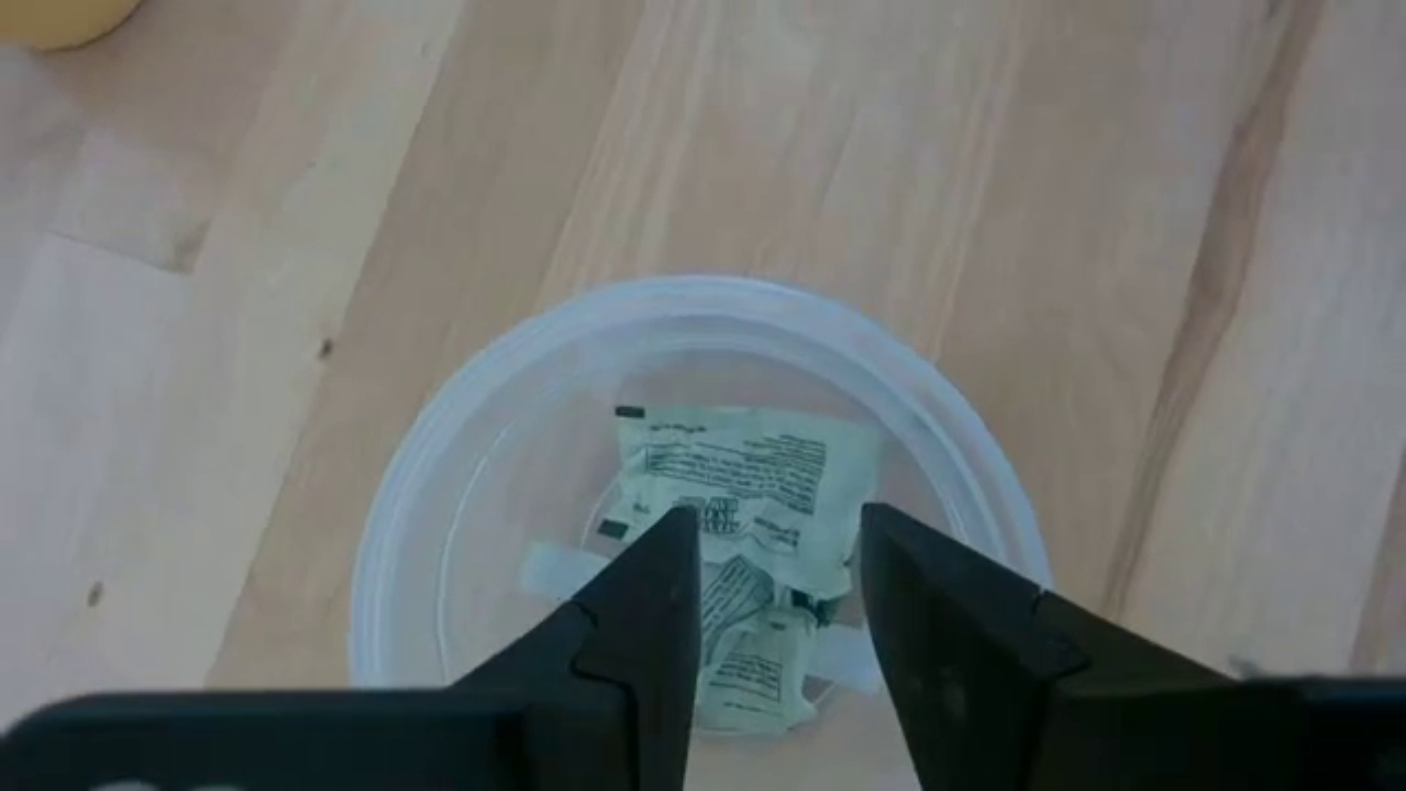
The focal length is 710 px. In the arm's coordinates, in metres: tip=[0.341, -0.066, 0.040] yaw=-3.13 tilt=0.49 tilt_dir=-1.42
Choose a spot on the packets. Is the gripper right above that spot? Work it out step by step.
Packets: pixel (737, 517)
Where the gripper would land: (773, 522)
Offset right in the image ~ -0.007 m
Offset up in the image ~ 0.001 m
Image right, in the arm's axes = (cos(yaw), sin(yaw)) = (cos(-3.13), sin(-3.13)) = (-1.000, -0.012)
Image up, in the arm's axes = (-sin(yaw), cos(yaw)) = (0.012, -1.000)
Move = offset right * image right + offset up * image up = -0.007 * (-1.000, -0.012) + 0.001 * (0.012, -1.000) = (0.007, -0.001) m
Target = tip + move = (0.341, -0.066) + (0.007, -0.001) = (0.348, -0.067) m
Distance to move = sqrt(0.007**2 + (-0.001)**2) = 0.007 m
Lined up (within 0.02 m)? 0.007 < 0.02, so yes
